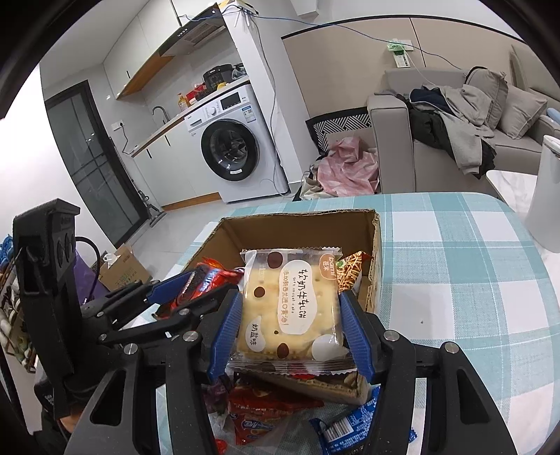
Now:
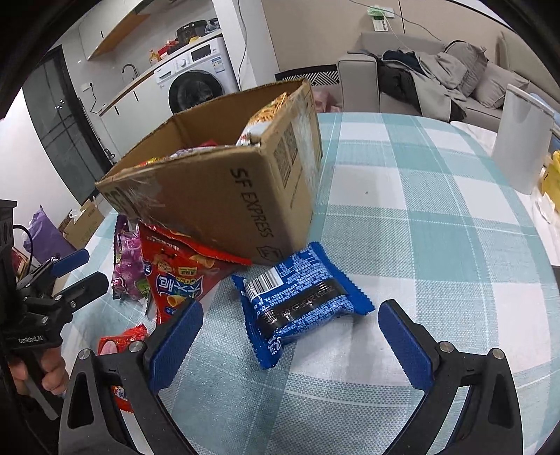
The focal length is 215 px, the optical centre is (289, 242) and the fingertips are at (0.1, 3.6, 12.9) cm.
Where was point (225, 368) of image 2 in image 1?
out of view
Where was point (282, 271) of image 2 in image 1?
[353, 421]
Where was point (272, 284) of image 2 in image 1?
[344, 430]
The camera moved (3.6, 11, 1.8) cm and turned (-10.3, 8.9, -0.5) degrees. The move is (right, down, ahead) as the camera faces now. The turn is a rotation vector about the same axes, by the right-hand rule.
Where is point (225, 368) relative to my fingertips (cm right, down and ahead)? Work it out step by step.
In image 1: out of view, so can't triangulate
Estimated depth ≈ 13.6 cm
Right of the camera ≈ -4.8 cm
Down from the camera ≈ 9.5 cm
Offset = (right, down, depth) − fingertips = (-4.8, 9.5, 13.6) − (0.1, 3.6, 12.9) = (-4.9, 5.9, 0.7) cm
If I closed now, would that point be between the fingertips? no
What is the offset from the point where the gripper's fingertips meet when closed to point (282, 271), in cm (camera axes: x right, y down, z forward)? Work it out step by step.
In image 1: (353, 421)
Lens distortion: too large to triangulate
Estimated depth ≈ 14.8 cm
Right of the camera = (x − centre x) × depth / focal length = (282 − 289) × 14.8 / 215 = -0.5 cm
Down from the camera = (y − centre y) × depth / focal length = (271 − 242) × 14.8 / 215 = 2.0 cm
Offset = (right, down, depth) − fingertips = (-0.5, 2.0, 14.8) − (0.1, 3.6, 12.9) = (-0.6, -1.6, 1.9) cm
If I closed now, would that point be between the fingertips? no
